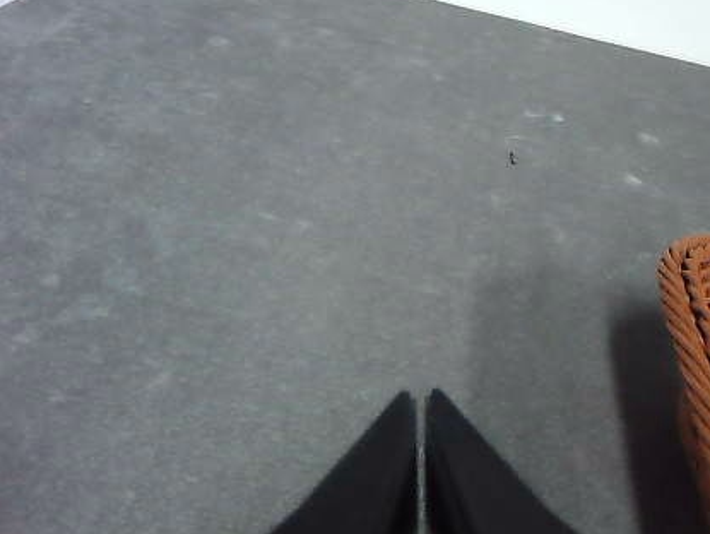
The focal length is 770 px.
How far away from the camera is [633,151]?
0.52 meters

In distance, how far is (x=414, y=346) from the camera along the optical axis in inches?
12.86

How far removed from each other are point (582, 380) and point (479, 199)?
141mm

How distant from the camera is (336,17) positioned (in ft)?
2.11

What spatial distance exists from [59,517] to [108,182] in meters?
0.19

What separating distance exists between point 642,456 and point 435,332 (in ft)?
0.32

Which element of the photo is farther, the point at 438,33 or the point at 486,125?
the point at 438,33

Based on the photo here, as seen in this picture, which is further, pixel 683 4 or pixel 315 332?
pixel 683 4

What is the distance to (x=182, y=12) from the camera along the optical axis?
0.59 m

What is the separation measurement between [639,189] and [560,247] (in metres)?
0.10

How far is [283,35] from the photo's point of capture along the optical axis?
585 millimetres

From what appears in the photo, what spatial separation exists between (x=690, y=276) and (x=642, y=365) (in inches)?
3.01

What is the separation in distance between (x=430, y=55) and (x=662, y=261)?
1.184 feet

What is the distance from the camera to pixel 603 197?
18.05 inches

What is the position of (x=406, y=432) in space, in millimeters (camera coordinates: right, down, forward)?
(7, 23, 111)

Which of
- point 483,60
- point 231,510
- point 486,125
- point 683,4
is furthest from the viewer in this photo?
point 683,4

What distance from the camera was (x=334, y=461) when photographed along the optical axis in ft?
0.90

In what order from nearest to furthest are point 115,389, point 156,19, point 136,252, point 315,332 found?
point 115,389 < point 315,332 < point 136,252 < point 156,19

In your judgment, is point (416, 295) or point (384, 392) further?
point (416, 295)

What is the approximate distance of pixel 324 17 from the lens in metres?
0.64

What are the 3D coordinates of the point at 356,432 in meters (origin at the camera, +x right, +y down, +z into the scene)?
(0.001, 0.059, 0.285)

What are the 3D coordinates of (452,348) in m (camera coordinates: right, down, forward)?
(0.041, 0.034, 0.329)

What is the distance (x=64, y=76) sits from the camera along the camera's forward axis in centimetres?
47.0
